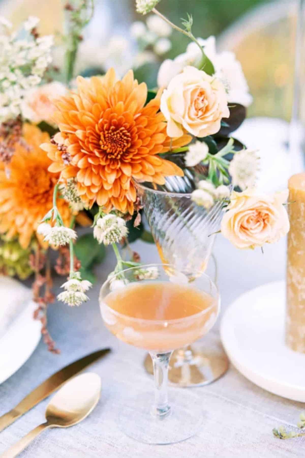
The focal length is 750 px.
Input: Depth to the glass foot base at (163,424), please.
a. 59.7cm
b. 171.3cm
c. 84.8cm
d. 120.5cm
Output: a
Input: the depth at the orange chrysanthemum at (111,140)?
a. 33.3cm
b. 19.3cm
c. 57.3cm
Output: c
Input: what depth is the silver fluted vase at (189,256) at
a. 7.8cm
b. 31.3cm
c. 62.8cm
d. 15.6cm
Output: c
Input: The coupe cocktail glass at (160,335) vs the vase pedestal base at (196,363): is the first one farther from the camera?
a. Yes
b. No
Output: b
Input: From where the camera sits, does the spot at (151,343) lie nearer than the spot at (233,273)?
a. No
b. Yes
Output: b
